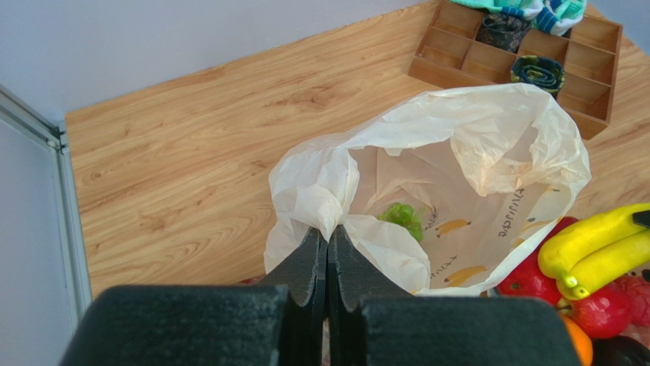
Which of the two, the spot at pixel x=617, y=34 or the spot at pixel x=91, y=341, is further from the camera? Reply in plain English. Of the spot at pixel x=617, y=34 and the spot at pixel x=91, y=341, the more remote from the camera is the spot at pixel x=617, y=34.
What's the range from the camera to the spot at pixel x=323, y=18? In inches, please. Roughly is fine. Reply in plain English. Seen from the camera, the spot at pixel x=323, y=18 lies at a depth of 26 inches.
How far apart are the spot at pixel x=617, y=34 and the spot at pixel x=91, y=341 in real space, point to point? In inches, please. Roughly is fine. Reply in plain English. Between the spot at pixel x=617, y=34 and the spot at pixel x=91, y=341, the distance is 35 inches.
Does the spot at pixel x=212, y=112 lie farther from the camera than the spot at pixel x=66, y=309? yes
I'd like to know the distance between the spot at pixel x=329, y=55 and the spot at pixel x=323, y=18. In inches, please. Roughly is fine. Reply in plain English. The estimated distance from the spot at pixel x=323, y=18 to the spot at pixel x=329, y=55 is 3 inches.
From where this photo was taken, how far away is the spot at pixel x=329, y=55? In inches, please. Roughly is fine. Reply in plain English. The photo places the spot at pixel x=329, y=55 at a depth of 26 inches.
